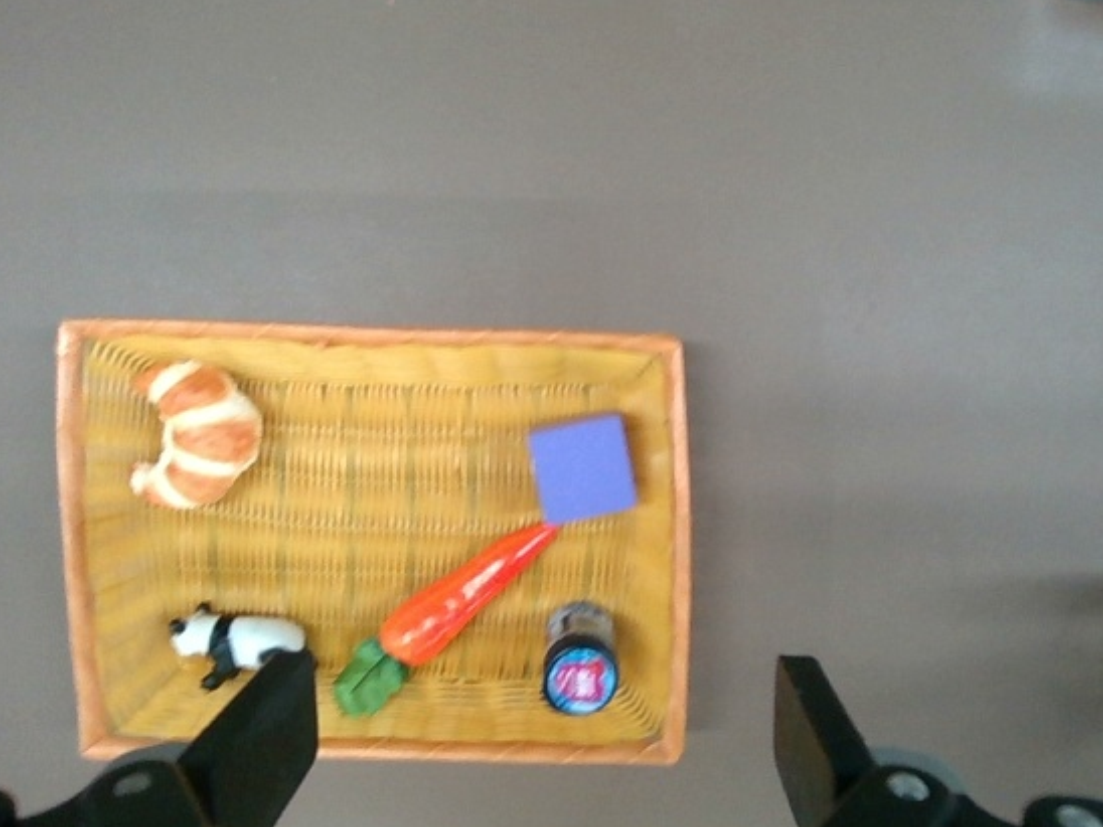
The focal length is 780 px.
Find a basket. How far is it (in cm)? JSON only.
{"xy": [389, 473], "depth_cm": 55.8}
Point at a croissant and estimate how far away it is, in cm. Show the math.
Pixel: (210, 417)
Endpoints: (195, 506), (198, 363)
Span in pixels = √((198 − 195)² + (506 − 363)²) = 143 px
Physical span ≈ 9.5 cm
Depth = focal length × physical span ÷ span in pixels = 780 × 9.5 ÷ 143 = 51.8 cm
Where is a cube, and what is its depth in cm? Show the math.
Pixel: (580, 457)
Endpoints: (573, 421), (592, 515)
Span in pixels = √((592 − 573)² + (515 − 421)²) = 96 px
Physical span ≈ 6.2 cm
Depth = focal length × physical span ÷ span in pixels = 780 × 6.2 ÷ 96 = 50.4 cm
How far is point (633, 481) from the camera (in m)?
0.543
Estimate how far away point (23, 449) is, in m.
0.550
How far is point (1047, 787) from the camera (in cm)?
60.0
